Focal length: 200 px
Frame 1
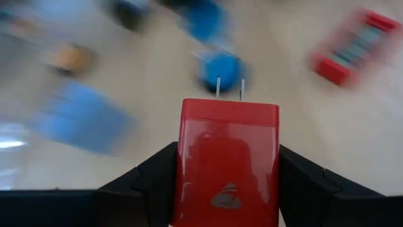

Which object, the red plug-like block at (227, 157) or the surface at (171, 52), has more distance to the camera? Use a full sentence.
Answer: Checking the red plug-like block at (227, 157) against the surface at (171, 52), the farther from the camera turns out to be the surface at (171, 52).
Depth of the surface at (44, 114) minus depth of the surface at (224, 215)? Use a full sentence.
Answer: The depth offset of the surface at (44, 114) relative to the surface at (224, 215) is 17.6 centimetres.
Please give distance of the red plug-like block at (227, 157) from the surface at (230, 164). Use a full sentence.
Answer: The Euclidean distance from the red plug-like block at (227, 157) to the surface at (230, 164) measures 0.3 centimetres.
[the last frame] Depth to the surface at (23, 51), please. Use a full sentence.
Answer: The camera sees the surface at (23, 51) at a depth of 30.3 centimetres.
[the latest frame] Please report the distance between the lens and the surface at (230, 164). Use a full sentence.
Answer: The estimated depth of the surface at (230, 164) from the camera is 8.4 centimetres.
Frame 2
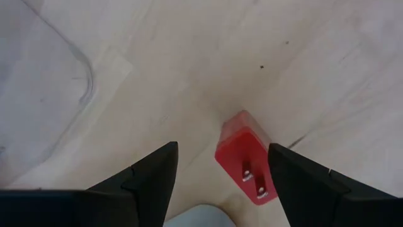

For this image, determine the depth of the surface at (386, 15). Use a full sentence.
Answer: The range from the camera to the surface at (386, 15) is 13.6 centimetres.
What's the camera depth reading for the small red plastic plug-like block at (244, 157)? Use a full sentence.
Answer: The estimated depth of the small red plastic plug-like block at (244, 157) from the camera is 12.8 centimetres.
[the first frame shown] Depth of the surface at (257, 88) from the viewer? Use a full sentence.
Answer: Looking through the camera, the surface at (257, 88) is about 19.0 centimetres away.
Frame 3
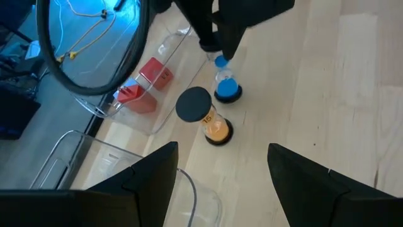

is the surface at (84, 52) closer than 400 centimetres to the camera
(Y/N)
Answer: Y
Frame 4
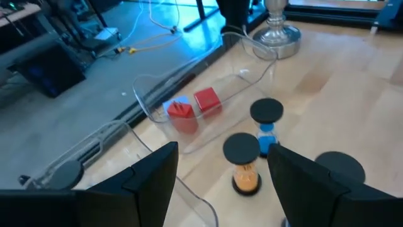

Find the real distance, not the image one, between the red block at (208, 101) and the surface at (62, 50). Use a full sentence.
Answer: Going straight from the red block at (208, 101) to the surface at (62, 50) covers 252.4 centimetres.
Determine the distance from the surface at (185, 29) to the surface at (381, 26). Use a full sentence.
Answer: The surface at (185, 29) and the surface at (381, 26) sit about 271.2 centimetres from each other.
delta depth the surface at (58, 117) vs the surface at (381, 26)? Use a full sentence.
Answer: The depth of the surface at (58, 117) exceeds that of the surface at (381, 26) by 156.5 centimetres.
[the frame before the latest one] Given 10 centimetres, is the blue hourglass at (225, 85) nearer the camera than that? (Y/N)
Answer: N
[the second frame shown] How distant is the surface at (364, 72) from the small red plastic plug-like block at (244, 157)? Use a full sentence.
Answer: The segment joining the small red plastic plug-like block at (244, 157) and the surface at (364, 72) has a length of 10.9 centimetres.
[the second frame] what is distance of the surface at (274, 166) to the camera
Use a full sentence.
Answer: Measured from the camera, the surface at (274, 166) is 9.7 centimetres away.
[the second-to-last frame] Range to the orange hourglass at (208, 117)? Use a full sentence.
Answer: The orange hourglass at (208, 117) appears at a camera distance of 24.9 centimetres.
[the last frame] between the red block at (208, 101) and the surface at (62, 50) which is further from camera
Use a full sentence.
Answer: Measured from the camera, the farther of the red block at (208, 101) and the surface at (62, 50) is the surface at (62, 50).
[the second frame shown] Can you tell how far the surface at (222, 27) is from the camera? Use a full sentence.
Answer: Measured from the camera, the surface at (222, 27) is 15.4 centimetres away.
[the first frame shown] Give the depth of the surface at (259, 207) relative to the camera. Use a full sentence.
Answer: From where the picture was taken, the surface at (259, 207) is about 7.9 centimetres away.
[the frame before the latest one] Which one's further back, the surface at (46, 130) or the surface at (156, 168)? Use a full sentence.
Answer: Ranking the surface at (46, 130) and the surface at (156, 168) by depth, the farther comes out as the surface at (46, 130).
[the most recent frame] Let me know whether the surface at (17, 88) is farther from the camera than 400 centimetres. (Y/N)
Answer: N
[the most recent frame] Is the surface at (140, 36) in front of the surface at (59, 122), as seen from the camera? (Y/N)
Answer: N
